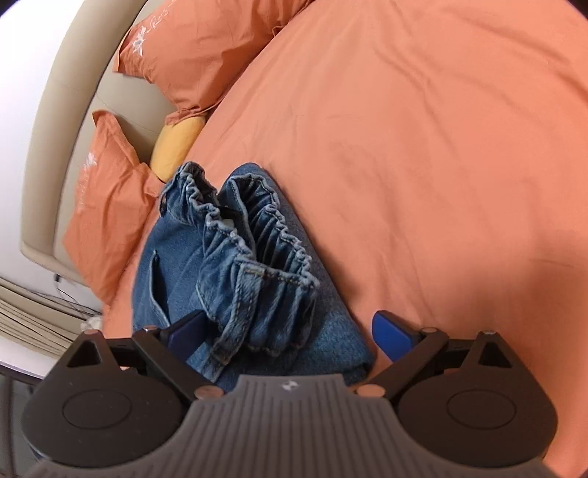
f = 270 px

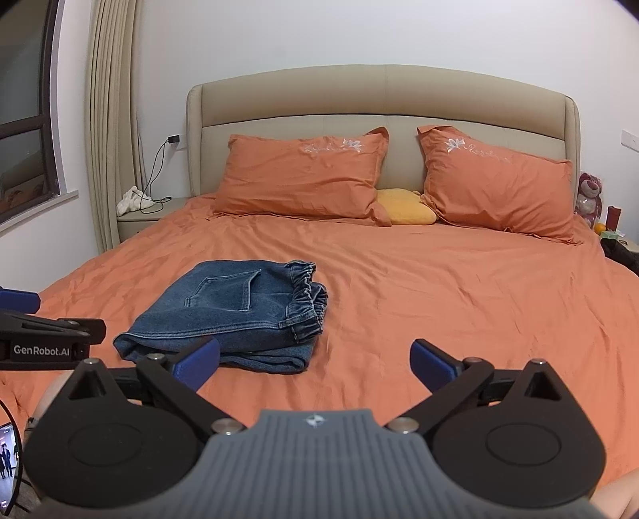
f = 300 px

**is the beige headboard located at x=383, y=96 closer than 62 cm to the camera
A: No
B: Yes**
A

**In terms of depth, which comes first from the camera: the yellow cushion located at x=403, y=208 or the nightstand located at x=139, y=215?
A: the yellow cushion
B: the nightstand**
A

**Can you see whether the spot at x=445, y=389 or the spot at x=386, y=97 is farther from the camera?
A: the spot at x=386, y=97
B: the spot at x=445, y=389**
A

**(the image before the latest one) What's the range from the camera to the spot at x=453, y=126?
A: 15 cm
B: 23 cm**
A

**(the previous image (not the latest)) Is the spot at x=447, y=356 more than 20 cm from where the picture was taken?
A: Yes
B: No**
B

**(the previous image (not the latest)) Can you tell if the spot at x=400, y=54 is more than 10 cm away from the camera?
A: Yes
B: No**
A

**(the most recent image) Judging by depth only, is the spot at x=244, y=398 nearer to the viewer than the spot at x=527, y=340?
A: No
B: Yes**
B

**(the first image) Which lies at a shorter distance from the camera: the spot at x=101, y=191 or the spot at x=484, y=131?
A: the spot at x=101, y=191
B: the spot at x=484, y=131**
B

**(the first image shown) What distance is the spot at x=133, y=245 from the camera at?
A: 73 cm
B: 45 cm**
A

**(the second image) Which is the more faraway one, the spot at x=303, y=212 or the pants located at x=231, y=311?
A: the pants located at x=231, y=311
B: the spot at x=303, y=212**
B

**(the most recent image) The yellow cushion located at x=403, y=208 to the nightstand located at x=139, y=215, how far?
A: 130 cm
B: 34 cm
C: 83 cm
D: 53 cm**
A

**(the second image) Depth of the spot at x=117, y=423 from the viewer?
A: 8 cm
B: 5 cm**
B

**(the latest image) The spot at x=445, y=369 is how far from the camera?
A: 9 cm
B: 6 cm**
A

